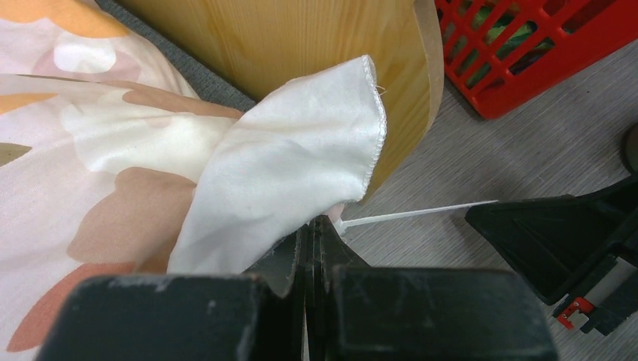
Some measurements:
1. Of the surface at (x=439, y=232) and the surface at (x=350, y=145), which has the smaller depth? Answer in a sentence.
The surface at (x=350, y=145) is the nearer one.
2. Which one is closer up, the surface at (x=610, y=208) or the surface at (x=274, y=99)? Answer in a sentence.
The surface at (x=274, y=99) is the nearer one.
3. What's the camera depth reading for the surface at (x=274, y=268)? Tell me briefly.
Approximately 8.6 cm.
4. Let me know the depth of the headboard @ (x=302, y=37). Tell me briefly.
Depth: 13.2 cm.
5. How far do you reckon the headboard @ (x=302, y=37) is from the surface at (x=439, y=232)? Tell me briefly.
Best guess: 20.0 cm.
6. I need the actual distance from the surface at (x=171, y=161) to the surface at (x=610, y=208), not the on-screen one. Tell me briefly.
Best guess: 21.3 cm.
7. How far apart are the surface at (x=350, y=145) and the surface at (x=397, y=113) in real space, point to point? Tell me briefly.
Straight line: 3.7 cm.
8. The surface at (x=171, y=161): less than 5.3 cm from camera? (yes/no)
no
